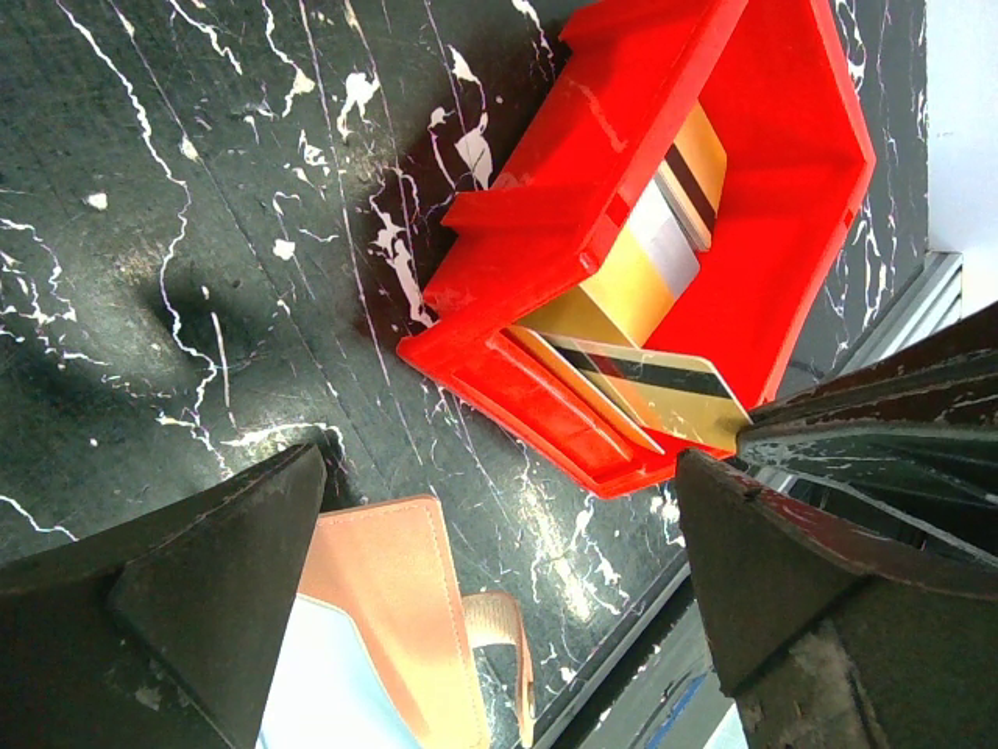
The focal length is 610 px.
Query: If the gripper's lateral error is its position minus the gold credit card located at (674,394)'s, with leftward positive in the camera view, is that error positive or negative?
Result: Positive.
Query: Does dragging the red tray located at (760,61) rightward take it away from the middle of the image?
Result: Yes.
